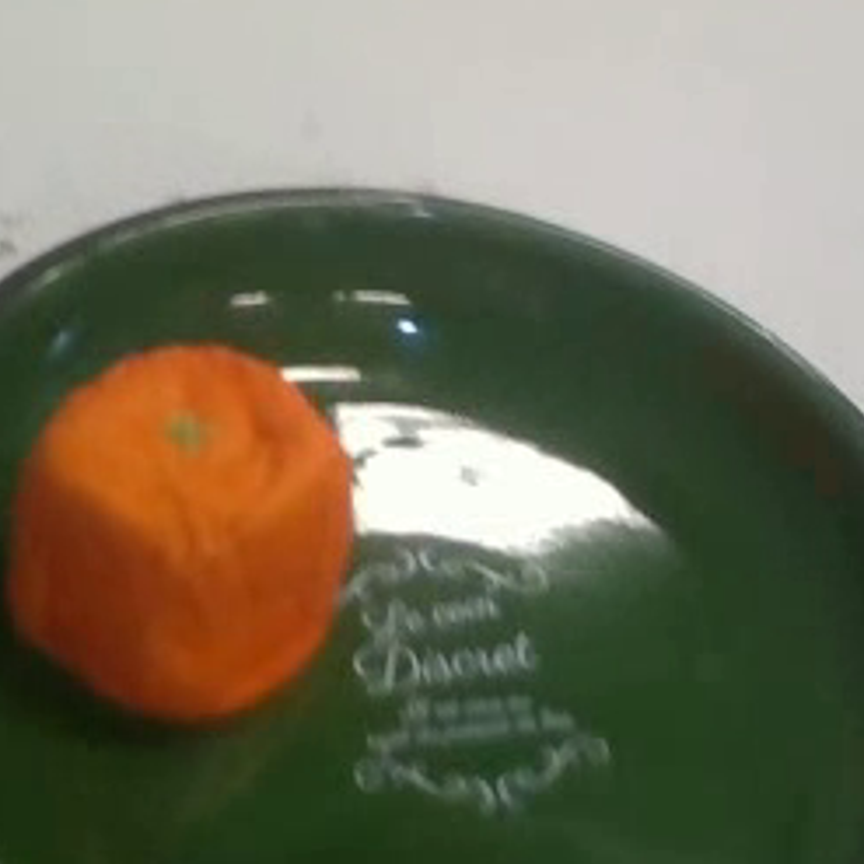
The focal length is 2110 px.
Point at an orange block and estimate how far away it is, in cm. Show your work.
Location: (176, 533)
Endpoints: (147, 714), (215, 343)
Size in the image = √((215 − 147)² + (714 − 343)²) = 377 px
Physical size ≈ 7.2 cm
Distance = focal length × physical size / size in the image = 2110 × 7.2 / 377 = 40.3 cm
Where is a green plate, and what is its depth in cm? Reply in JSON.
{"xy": [813, 841], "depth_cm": 42.8}
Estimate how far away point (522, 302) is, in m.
0.481
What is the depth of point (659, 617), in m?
0.457
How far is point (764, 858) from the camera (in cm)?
42.4
